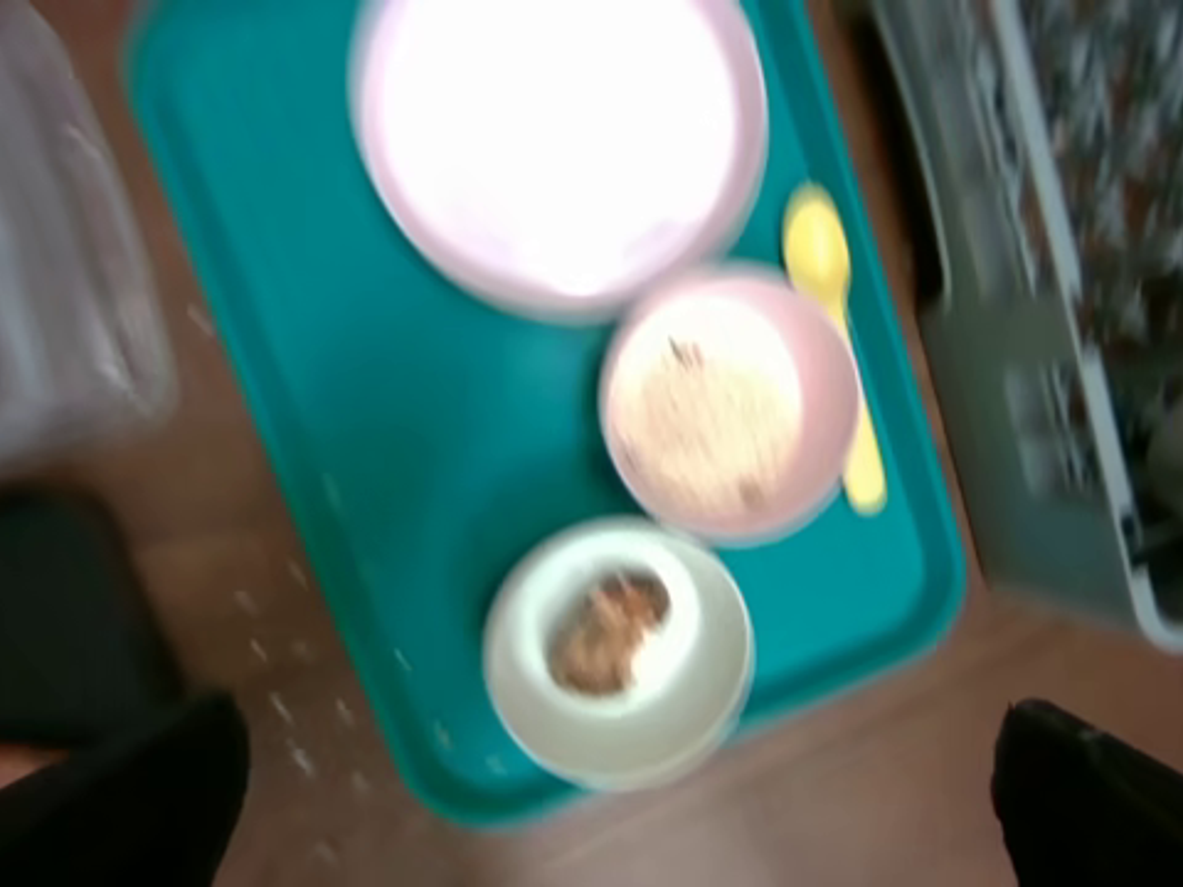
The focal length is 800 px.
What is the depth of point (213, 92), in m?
0.35
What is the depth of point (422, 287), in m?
0.37
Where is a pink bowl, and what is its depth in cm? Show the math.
Position in the image: (738, 294)
Edges: (687, 530), (770, 271)
Size in the image = √((770 − 687)² + (530 − 271)²) = 272 px
Actual size ≈ 12.3 cm
Distance from the camera = focal length × actual size / size in the image = 800 × 12.3 / 272 = 36.2 cm
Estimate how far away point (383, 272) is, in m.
0.37
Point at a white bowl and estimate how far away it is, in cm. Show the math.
Position in the image: (624, 742)
Edges: (496, 600), (741, 709)
Size in the image = √((741 − 496)² + (709 − 600)²) = 268 px
Actual size ≈ 12.2 cm
Distance from the camera = focal length × actual size / size in the image = 800 × 12.2 / 268 = 36.4 cm
